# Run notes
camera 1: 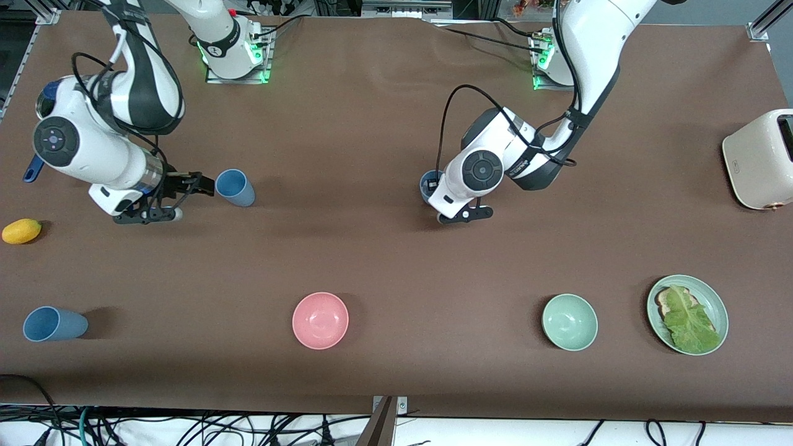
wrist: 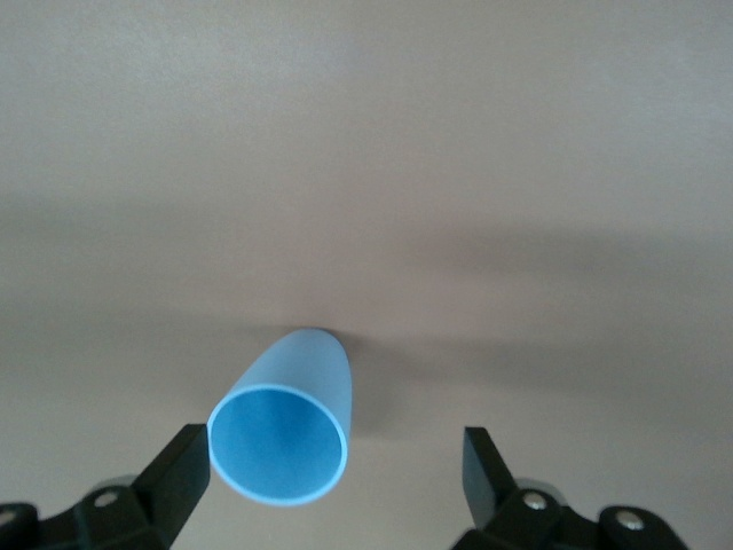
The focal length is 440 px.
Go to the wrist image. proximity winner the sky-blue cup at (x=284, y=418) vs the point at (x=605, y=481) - the sky-blue cup at (x=284, y=418)
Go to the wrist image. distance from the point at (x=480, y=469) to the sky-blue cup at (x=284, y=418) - 208 mm
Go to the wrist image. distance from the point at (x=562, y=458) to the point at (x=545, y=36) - 307 mm
